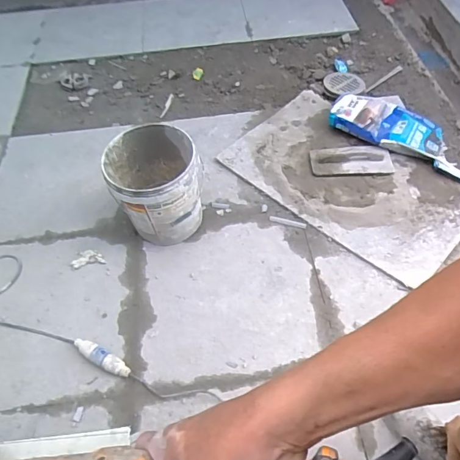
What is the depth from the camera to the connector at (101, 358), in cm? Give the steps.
Edge pixels: (73, 340), (129, 375)
True size parallel to the image plane ≈ 19.1 cm
Size in pixels = √((129 − 73)² + (375 − 340)²) = 66 px
Focal length ≈ 420 px
Distance = focal length × true size / size in pixels = 420 × 19.1 / 66 = 121.5 cm
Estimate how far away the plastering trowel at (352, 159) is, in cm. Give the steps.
Edge pixels: (309, 162), (391, 159)
True size parallel to the image plane ≈ 31.5 cm
Size in pixels = √((391 − 309)² + (162 − 159)²) = 82 px
Distance = focal length × true size / size in pixels = 420 × 31.5 / 82 = 161.3 cm
